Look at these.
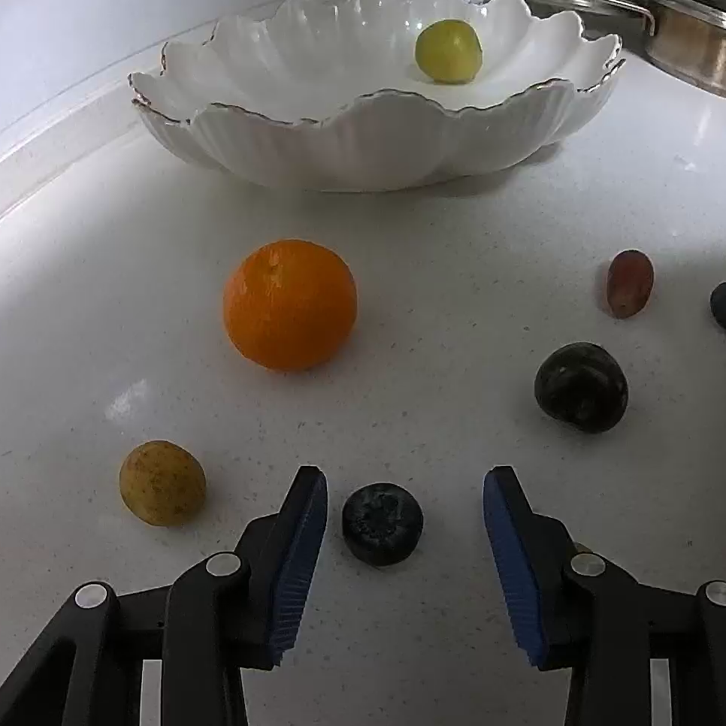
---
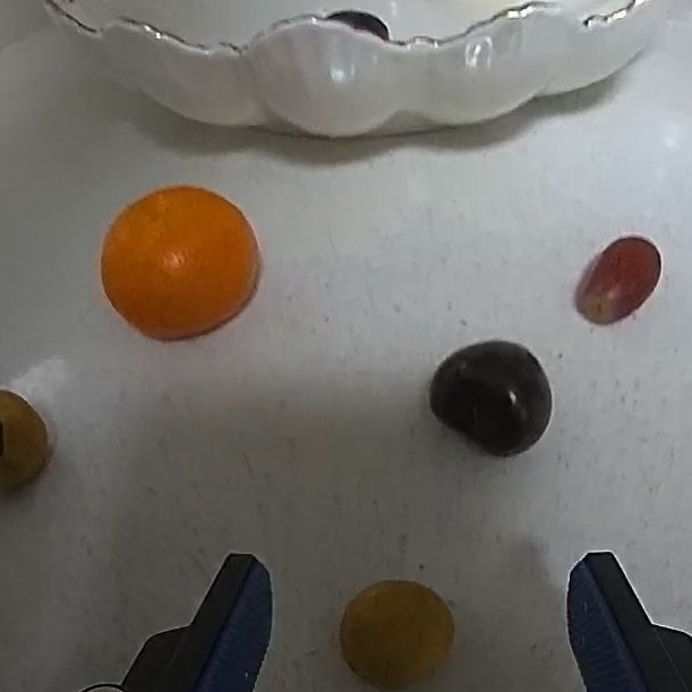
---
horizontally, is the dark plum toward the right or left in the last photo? right
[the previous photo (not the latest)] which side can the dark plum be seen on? right
